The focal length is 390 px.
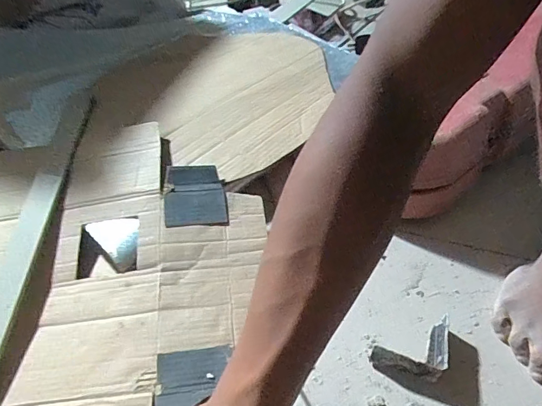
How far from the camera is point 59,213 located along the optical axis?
0.532m

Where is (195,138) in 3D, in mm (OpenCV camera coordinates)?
(-117, -101, 616)

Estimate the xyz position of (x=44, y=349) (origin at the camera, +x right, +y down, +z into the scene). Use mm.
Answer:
(-254, 165, 442)

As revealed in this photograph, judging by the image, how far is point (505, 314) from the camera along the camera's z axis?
439 millimetres

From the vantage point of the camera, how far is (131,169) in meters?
0.569

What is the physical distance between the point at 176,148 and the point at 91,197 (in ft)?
0.464

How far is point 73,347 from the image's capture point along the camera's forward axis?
44.1 cm

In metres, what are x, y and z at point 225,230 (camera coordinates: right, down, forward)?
(-0.061, 0.037, 0.529)

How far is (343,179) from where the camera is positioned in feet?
0.780

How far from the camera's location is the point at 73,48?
0.803 metres

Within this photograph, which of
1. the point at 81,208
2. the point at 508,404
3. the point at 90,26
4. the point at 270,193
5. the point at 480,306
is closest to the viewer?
the point at 508,404

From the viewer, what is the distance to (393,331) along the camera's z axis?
0.457m

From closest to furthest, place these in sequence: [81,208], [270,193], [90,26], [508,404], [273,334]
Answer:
[273,334] → [508,404] → [81,208] → [270,193] → [90,26]

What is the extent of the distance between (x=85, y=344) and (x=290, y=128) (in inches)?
16.52

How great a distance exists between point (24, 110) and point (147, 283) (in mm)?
402

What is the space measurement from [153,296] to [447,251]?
0.388m

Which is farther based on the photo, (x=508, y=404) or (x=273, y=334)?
(x=508, y=404)

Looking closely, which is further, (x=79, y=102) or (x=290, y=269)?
(x=79, y=102)

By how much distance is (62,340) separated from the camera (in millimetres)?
447

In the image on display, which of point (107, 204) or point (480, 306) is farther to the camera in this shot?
point (107, 204)

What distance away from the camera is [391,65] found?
0.765 ft

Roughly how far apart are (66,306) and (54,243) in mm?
91

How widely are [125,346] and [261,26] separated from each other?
2.353ft
